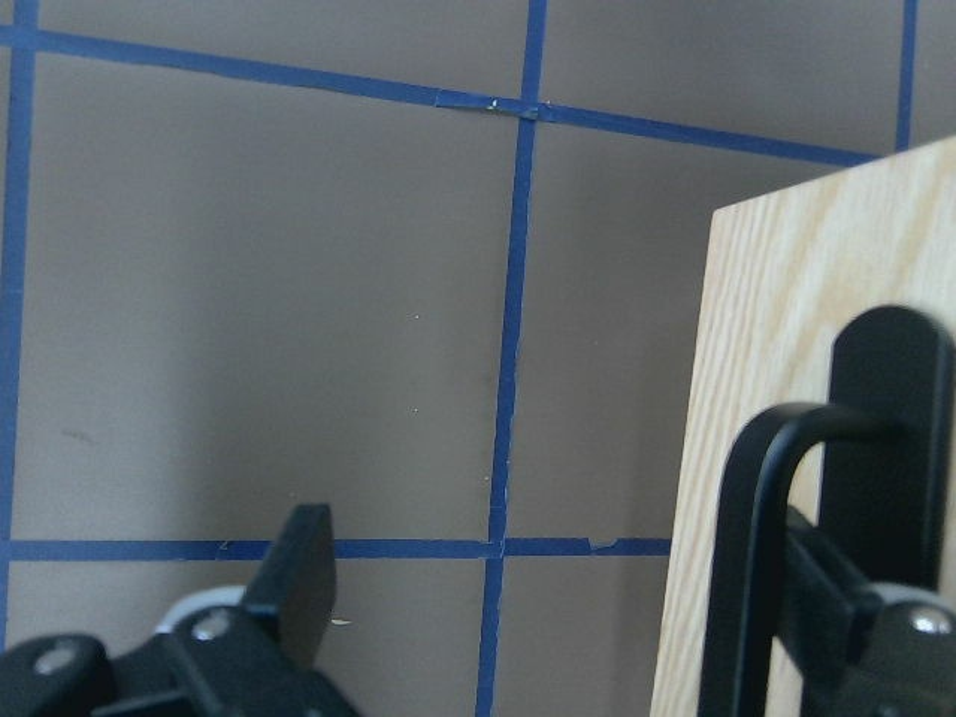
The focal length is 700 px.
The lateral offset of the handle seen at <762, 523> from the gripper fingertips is 4.1 centimetres right.
